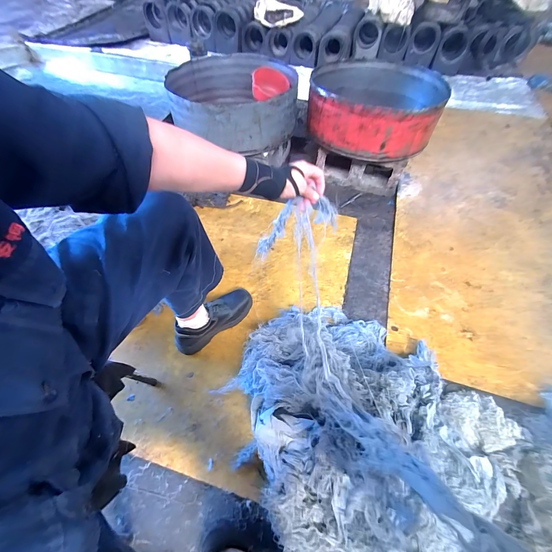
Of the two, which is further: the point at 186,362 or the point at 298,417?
the point at 186,362

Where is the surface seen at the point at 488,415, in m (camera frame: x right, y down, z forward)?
(0.532, 0.349, 0.690)

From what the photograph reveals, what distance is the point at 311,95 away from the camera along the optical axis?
112.6 cm

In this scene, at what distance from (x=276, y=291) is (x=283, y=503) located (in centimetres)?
58.4

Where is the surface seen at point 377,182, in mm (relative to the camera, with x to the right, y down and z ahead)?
(463, -425, 1254)

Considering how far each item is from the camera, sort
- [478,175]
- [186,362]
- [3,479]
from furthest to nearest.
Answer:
[478,175] > [186,362] > [3,479]

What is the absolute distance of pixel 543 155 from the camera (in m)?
1.441

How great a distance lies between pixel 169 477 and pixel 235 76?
1657mm

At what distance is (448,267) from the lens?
101.8 centimetres

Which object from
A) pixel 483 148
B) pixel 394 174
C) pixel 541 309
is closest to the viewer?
pixel 541 309

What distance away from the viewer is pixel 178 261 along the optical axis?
52.1 cm

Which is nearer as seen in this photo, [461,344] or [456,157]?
[461,344]

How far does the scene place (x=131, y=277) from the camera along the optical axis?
1.566ft

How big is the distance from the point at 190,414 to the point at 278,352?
29.6 cm

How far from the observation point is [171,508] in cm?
61.6

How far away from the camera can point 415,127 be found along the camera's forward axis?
3.324 feet

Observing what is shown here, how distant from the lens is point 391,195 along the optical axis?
4.116 feet

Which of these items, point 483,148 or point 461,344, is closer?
point 461,344

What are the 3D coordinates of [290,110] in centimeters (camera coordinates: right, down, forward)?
(6.0, -68.8, 114.5)

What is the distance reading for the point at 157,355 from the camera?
2.711ft

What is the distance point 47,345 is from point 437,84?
154.5cm

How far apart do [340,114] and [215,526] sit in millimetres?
1282

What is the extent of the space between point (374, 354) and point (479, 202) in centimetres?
97.2
